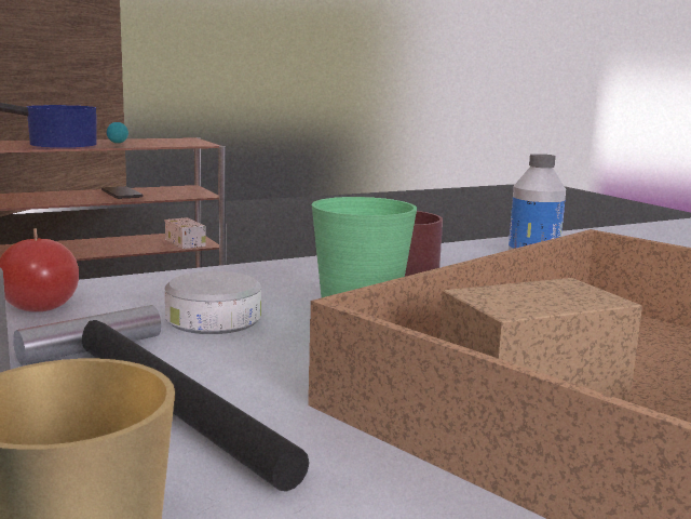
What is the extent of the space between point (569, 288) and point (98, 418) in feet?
1.09

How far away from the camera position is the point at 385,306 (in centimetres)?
56.4

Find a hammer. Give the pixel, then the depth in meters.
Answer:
(190, 396), 0.490 meters

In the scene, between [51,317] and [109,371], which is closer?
[109,371]

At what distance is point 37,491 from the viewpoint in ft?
0.85

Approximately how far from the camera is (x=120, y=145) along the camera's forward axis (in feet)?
6.77

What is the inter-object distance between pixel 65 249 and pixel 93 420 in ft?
1.35

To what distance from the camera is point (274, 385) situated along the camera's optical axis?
56.8 cm

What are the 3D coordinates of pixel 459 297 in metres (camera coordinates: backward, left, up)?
(-0.504, -0.073, -0.025)

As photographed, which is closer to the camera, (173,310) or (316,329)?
(316,329)

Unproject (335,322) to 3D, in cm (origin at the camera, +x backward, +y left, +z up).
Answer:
(-50.5, 0.7, -4.1)

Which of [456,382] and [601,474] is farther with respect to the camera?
[456,382]

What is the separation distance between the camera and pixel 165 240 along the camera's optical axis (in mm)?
2252

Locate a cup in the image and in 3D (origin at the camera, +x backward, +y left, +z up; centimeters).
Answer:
(361, 241), at (-63.8, -1.3, 1.4)

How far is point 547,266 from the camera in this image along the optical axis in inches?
28.36

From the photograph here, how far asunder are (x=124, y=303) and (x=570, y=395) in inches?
18.85

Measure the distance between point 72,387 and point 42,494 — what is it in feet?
0.24

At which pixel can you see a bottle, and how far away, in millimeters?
(537, 203), 926 millimeters

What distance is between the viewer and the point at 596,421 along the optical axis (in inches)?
15.05

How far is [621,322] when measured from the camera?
0.50 m

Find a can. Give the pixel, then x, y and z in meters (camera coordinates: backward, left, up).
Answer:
[213, 302], at (-0.658, 0.111, -0.036)
